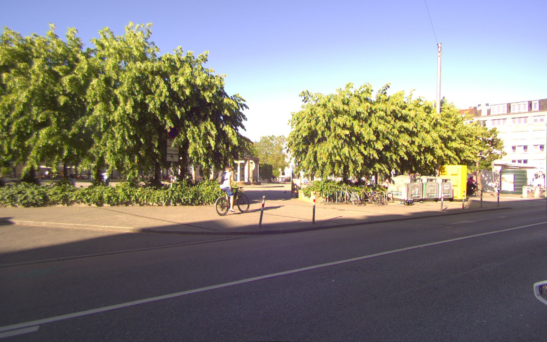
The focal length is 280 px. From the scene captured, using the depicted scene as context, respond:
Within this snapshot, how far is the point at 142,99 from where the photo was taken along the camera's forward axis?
41.5 ft

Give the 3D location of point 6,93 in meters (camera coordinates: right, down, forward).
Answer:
(-10.64, -3.04, 11.10)

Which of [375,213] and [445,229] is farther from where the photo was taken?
[375,213]

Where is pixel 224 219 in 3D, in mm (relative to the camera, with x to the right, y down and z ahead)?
(-1751, 1530, 9540)

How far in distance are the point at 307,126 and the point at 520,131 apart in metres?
73.3

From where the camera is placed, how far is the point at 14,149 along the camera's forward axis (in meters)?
11.5

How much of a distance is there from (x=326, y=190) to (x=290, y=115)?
5.01 m

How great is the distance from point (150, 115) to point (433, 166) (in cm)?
1877

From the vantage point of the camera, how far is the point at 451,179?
773 inches

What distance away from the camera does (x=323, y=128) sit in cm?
1628

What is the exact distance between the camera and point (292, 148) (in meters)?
16.8

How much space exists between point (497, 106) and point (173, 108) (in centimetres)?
8129

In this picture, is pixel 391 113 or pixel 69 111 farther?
pixel 391 113

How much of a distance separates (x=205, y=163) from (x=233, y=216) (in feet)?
15.3

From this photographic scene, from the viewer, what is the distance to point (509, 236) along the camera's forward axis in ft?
23.6

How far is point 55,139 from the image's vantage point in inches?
450

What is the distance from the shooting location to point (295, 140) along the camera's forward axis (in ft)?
54.5

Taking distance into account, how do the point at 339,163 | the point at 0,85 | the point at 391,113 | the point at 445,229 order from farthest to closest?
1. the point at 391,113
2. the point at 339,163
3. the point at 0,85
4. the point at 445,229

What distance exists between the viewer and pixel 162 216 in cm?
1000

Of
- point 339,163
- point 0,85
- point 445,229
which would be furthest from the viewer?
point 339,163

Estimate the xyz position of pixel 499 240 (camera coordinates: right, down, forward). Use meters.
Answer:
(5.41, 1.56, 6.78)

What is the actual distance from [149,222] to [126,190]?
5.09 metres

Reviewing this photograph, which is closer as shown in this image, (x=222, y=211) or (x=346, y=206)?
(x=222, y=211)
